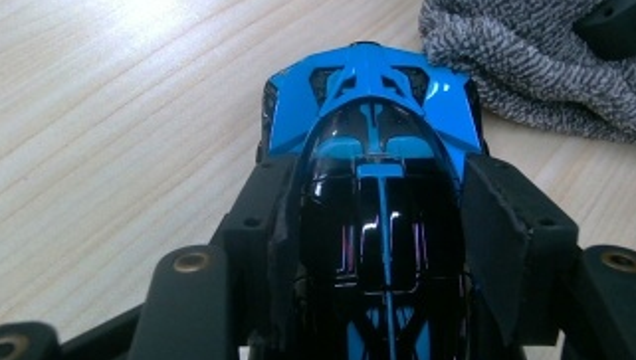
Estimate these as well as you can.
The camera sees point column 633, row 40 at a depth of 12.9 cm.
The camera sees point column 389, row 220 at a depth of 8.8 cm.
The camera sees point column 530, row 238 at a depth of 6.3 cm.
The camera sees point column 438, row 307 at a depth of 8.2 cm.
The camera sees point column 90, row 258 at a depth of 13.4 cm.
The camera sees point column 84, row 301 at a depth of 12.8 cm.
